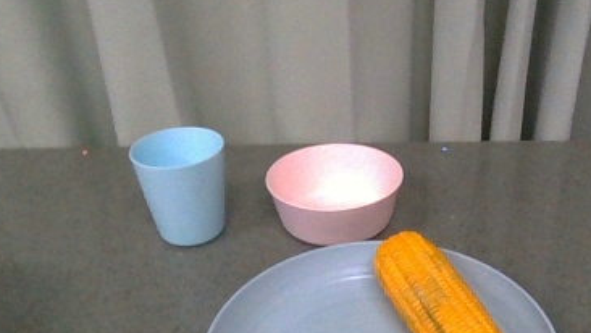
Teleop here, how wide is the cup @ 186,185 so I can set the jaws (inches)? About 2.6 inches.
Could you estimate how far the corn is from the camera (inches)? It's 16.1 inches away.
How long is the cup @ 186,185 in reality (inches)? 4.0 inches, roughly.
